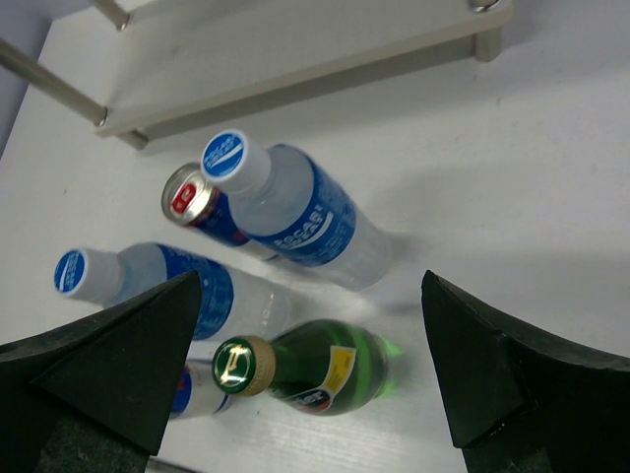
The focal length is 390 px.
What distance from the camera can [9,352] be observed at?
0.072 meters

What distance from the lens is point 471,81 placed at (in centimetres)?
37.7

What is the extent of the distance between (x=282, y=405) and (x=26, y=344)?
1.015ft

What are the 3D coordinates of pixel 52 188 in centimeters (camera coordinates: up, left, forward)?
(7.2, 43.0, 60.7)

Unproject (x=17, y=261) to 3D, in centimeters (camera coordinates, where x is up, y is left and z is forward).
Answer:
(-4.2, 47.1, 58.7)

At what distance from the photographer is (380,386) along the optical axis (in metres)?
0.306

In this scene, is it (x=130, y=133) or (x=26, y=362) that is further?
(x=130, y=133)

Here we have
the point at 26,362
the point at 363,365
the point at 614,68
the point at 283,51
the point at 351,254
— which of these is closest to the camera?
the point at 26,362

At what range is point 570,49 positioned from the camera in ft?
1.138

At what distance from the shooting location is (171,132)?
530mm

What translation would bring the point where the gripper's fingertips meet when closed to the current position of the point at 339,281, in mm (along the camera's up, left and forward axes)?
(-22, -19, 183)

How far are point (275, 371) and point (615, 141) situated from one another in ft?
1.055

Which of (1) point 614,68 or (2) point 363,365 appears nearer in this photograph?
(2) point 363,365

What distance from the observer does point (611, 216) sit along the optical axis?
29.6cm

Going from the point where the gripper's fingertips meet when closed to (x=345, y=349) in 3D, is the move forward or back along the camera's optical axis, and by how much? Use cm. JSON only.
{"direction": "forward", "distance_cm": 9.4}

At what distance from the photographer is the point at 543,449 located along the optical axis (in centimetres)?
6.8

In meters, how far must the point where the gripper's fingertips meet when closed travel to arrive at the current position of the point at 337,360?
0.103

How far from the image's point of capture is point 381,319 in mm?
343

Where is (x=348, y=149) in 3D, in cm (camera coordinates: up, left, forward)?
(9.0, -2.7, 40.9)

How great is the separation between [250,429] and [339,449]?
8.9 cm

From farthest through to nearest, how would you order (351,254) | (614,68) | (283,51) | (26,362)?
(283,51), (614,68), (351,254), (26,362)

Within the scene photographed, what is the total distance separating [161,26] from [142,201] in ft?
0.761

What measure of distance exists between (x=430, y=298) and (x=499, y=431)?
0.187 feet

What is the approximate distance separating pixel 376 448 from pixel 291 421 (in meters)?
0.080

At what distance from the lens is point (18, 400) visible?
0.062 metres

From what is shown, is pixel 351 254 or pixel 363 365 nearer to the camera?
pixel 363 365

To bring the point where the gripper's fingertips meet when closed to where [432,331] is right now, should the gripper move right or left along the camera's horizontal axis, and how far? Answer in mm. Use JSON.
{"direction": "right", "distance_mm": 43}
